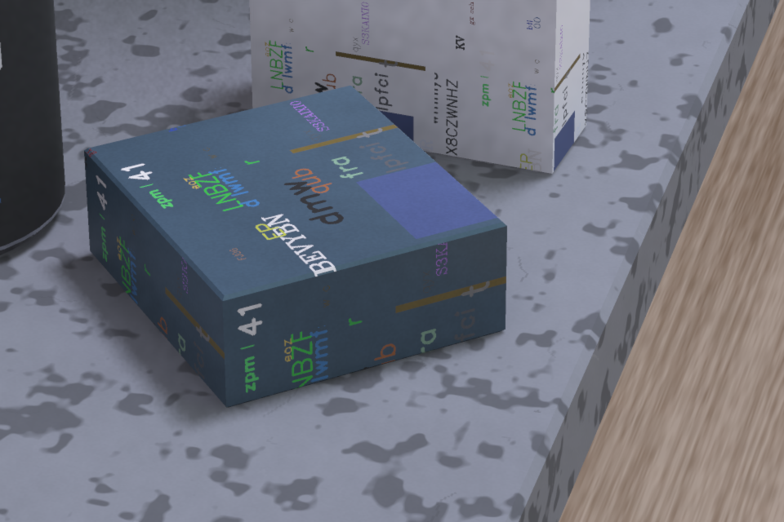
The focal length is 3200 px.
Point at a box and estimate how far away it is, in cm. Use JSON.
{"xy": [295, 243], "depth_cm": 71.3}
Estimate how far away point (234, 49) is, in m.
0.861
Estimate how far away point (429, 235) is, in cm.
71.6
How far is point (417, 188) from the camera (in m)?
0.734
